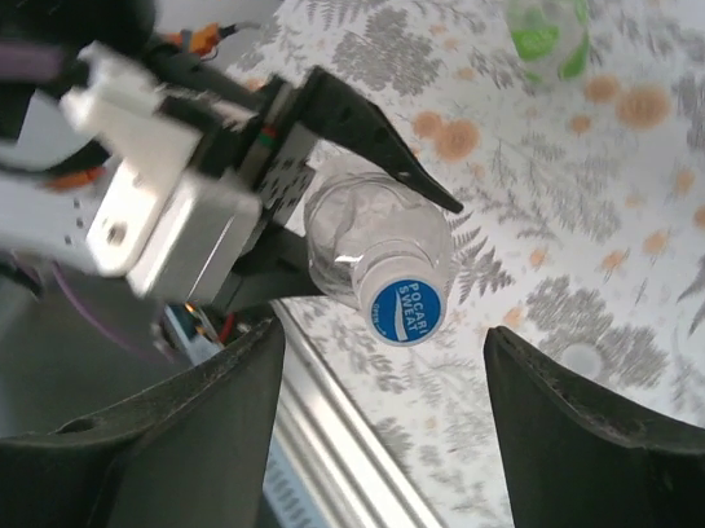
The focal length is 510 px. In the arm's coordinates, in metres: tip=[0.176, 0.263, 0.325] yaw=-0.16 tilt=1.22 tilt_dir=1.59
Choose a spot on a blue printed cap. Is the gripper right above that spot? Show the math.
Blue printed cap: at (406, 309)
Spot straight below the gripper: (426, 350)
Gap right in the image: about -0.003 m
Gap up in the image: about 0.013 m
Image right, in the arm's axes = (cos(yaw), sin(yaw)) = (cos(-0.16), sin(-0.16)) = (0.987, -0.159)
Image up, in the arm's axes = (-sin(yaw), cos(yaw)) = (0.159, 0.987)
Move = gap right * image right + gap up * image up = -0.003 * (0.987, -0.159) + 0.013 * (0.159, 0.987) = (-0.001, 0.013) m
New position = tip + move = (0.176, 0.263) + (-0.001, 0.013) = (0.175, 0.276) m
Length of the move = sqrt((-0.001)^2 + 0.013^2) = 0.013 m
Lined up (within 0.02 m)? 0.013 < 0.02, so yes
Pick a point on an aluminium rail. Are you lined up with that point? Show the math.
Aluminium rail: at (361, 465)
Spot straight below the gripper: (426, 350)
Gap right in the image: about -0.180 m
Gap up in the image: about -0.056 m
Image right, in the arm's axes = (cos(yaw), sin(yaw)) = (cos(-0.16), sin(-0.16)) = (0.987, -0.159)
Image up, in the arm's axes = (-sin(yaw), cos(yaw)) = (0.159, 0.987)
Move = gap right * image right + gap up * image up = -0.180 * (0.987, -0.159) + (-0.056) * (0.159, 0.987) = (-0.187, -0.027) m
New position = tip + move = (0.176, 0.263) + (-0.187, -0.027) = (-0.011, 0.236) m
Length of the move = sqrt((-0.187)^2 + (-0.027)^2) = 0.189 m
Lined up (within 0.02 m)? 0.189 >= 0.02, so no
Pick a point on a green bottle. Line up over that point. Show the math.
Green bottle: at (549, 18)
Spot straight below the gripper: (426, 350)
Gap right in the image: about 0.038 m
Gap up in the image: about 0.283 m
Image right, in the arm's axes = (cos(yaw), sin(yaw)) = (cos(-0.16), sin(-0.16)) = (0.987, -0.159)
Image up, in the arm's axes = (-sin(yaw), cos(yaw)) = (0.159, 0.987)
Move = gap right * image right + gap up * image up = 0.038 * (0.987, -0.159) + 0.283 * (0.159, 0.987) = (0.083, 0.273) m
New position = tip + move = (0.176, 0.263) + (0.083, 0.273) = (0.259, 0.536) m
Length of the move = sqrt(0.083^2 + 0.273^2) = 0.285 m
Lined up before moving (within 0.02 m)? 0.285 >= 0.02, so no
